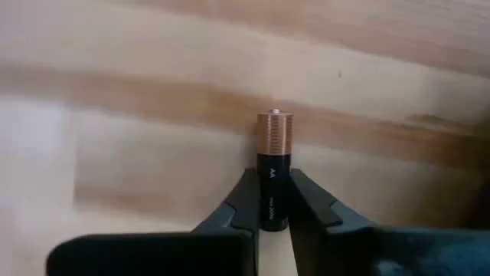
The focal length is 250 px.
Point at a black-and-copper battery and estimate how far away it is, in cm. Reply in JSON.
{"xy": [274, 121], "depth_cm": 9.7}
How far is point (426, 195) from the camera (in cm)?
12.3
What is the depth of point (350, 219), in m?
0.064
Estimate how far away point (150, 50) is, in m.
0.100
